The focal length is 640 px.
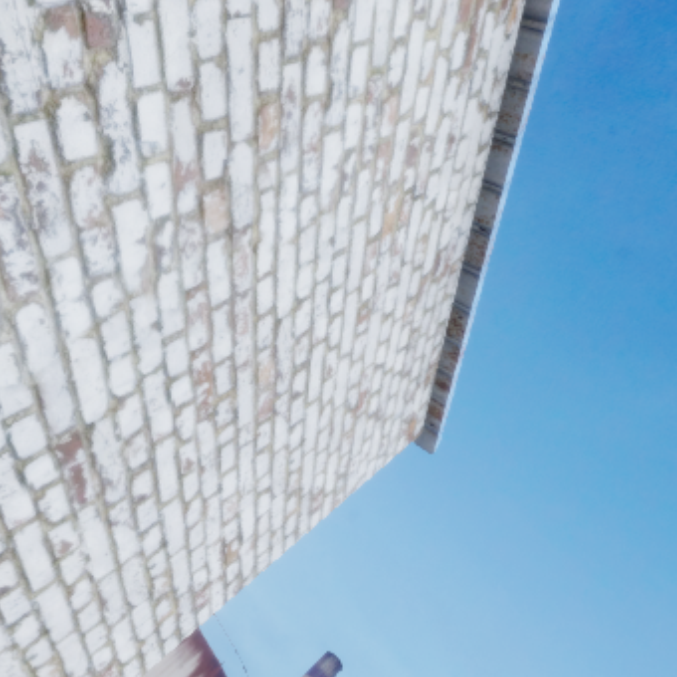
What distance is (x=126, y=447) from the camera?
206 inches

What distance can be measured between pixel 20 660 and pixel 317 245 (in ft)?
14.8

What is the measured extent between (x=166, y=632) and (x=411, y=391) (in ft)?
15.1

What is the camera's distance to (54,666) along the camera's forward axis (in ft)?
19.3

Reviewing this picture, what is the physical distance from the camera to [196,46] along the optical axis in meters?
4.03

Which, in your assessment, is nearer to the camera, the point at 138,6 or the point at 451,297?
the point at 138,6

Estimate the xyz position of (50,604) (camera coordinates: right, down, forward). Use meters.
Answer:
(-2.50, 2.31, 5.41)

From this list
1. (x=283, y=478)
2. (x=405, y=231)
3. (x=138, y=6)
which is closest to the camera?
(x=138, y=6)

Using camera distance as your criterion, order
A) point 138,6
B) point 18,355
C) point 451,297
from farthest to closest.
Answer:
point 451,297 > point 18,355 > point 138,6

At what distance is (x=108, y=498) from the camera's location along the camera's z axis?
5357 millimetres

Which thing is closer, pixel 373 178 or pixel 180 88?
pixel 180 88

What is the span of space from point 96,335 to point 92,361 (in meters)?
0.21

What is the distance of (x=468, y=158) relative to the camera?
7.44m

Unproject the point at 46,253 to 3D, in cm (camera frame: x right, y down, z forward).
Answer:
(-178, -51, 388)

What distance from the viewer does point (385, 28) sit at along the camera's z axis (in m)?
5.30

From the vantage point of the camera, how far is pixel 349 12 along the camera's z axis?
4.91 metres

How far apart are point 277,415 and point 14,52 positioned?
14.3 feet

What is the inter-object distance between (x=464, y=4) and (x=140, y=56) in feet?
11.5

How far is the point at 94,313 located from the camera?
4.36 meters

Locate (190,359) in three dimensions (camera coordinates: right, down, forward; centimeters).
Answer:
(-125, 18, 534)

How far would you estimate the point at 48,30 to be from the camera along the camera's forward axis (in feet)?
10.9

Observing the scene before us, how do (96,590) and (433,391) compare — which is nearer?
(96,590)

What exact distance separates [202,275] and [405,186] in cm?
266
